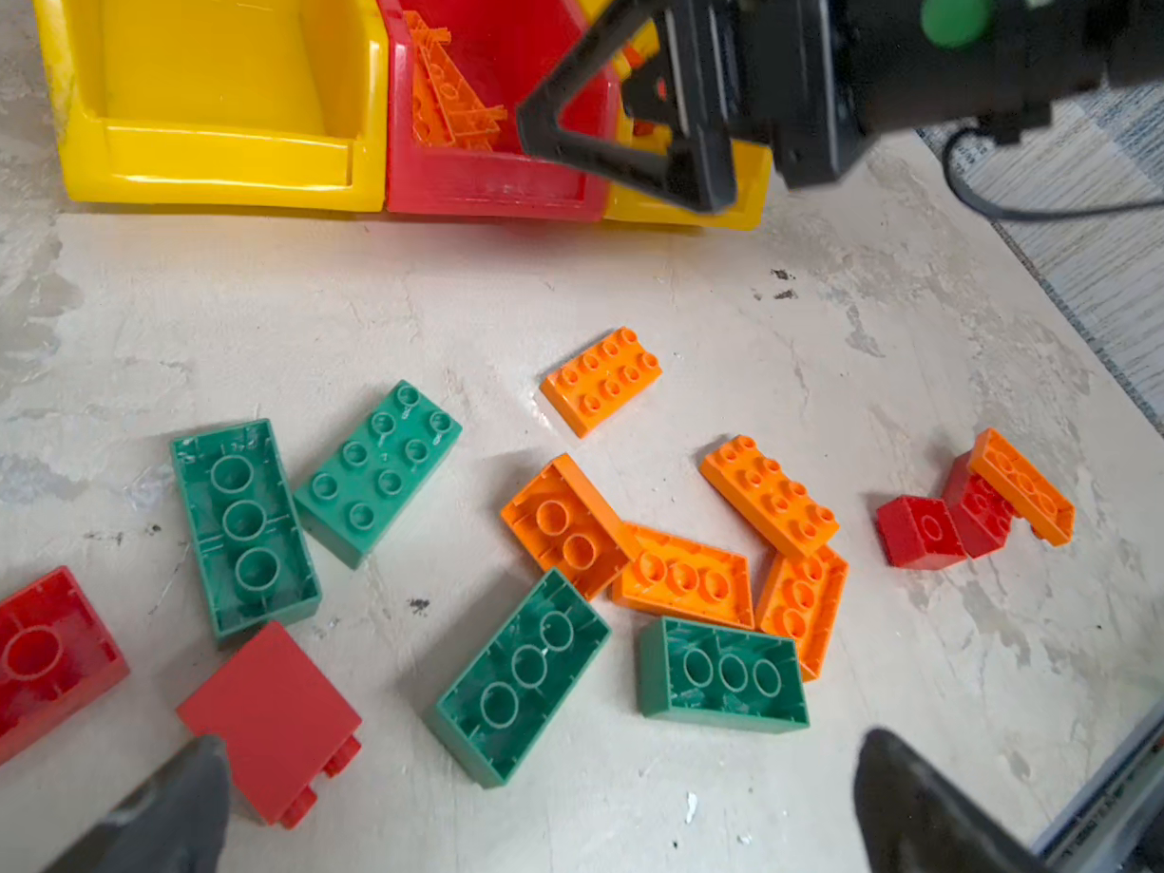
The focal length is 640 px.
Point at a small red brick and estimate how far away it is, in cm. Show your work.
Position in the image: (269, 718)
Opposite edges: (222, 667), (318, 777)
Span in the image = √((318 - 222)² + (777 - 667)²) = 146 px
Actual span ≈ 3.9 cm
Distance from the camera = focal length · actual span / span in the image = 640 · 3.9 / 146 = 17.1 cm
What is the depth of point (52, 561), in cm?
20.1
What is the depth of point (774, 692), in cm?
25.1
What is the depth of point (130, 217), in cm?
27.1
